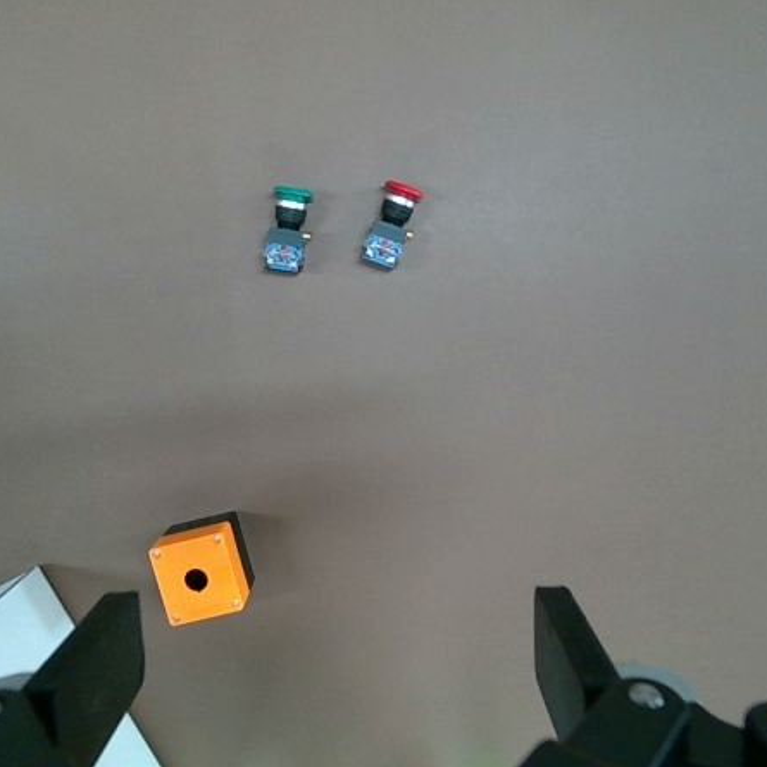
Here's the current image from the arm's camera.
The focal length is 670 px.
Input: The orange box width, in centimetres? A rough figure will do. Number only.
Output: 9
Input: Depth reading at the orange box, in centimetres? A rough figure will do. Number only.
Output: 62
